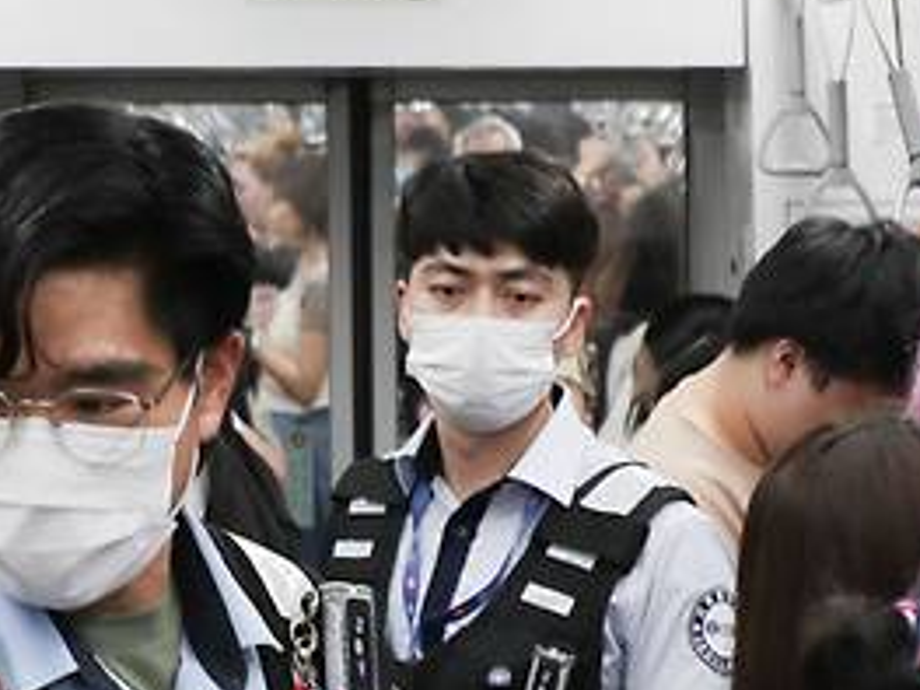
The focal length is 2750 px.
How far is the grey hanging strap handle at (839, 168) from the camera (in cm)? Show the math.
Edges: (841, 76), (822, 213)
True span ≈ 28.9 cm
Span in pixels = √((841 − 822)² + (213 − 76)²) = 138 px
Distance from the camera = focal length × true span ÷ span in pixels = 2750 × 28.9 ÷ 138 = 575.9 cm
